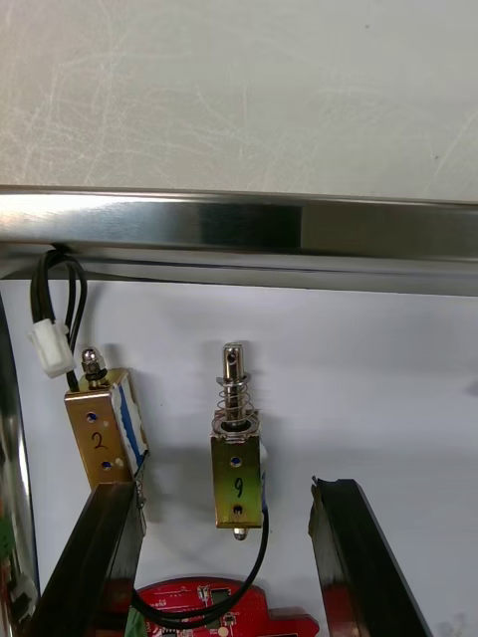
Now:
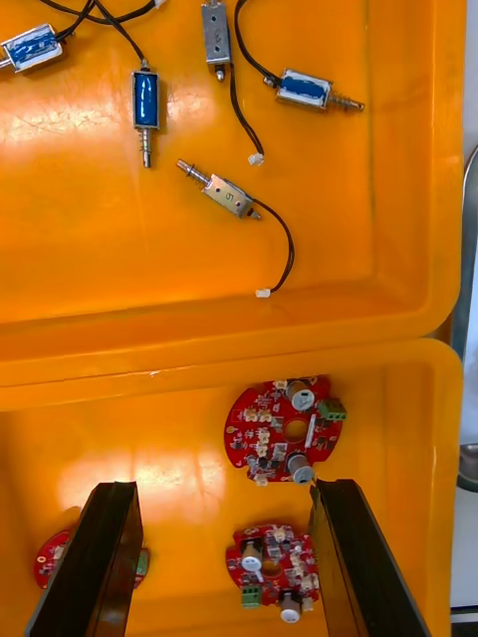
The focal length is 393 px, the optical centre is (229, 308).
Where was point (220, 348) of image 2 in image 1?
out of view
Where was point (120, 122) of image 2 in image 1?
out of view
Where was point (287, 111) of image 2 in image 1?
out of view
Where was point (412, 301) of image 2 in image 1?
out of view
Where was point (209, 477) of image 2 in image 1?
out of view
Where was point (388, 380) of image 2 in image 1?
out of view
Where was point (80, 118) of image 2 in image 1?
out of view
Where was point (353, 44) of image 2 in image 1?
out of view
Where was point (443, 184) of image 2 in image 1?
out of view
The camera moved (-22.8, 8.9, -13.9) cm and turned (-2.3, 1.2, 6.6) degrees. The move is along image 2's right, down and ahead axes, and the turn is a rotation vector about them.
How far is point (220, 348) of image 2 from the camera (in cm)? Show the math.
Match in image 1: out of view, so can't triangulate
Depth by eye ≈ 21.4 cm
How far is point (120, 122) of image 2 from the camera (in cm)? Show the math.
Match in image 1: out of view, so can't triangulate
Depth by eye ≈ 24.1 cm
